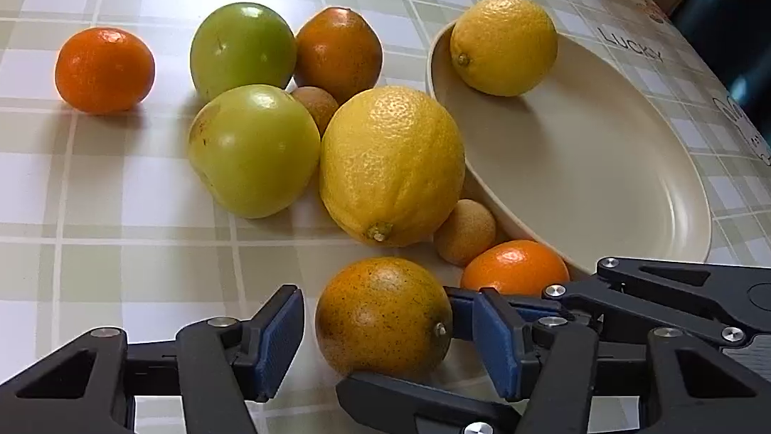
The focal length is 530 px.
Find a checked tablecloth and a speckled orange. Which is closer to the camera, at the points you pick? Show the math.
Checked tablecloth: at (41, 191), depth ~ 16.5 cm
Speckled orange: at (384, 319), depth ~ 14.0 cm
Comparison: 14.0 < 16.5
Closer to the camera: speckled orange
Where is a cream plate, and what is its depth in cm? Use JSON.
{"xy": [610, 176], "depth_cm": 29.9}
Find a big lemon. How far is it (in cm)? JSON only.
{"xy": [393, 166], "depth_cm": 17.5}
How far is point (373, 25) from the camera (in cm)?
31.0
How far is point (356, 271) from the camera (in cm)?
15.3
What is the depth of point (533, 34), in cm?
26.4
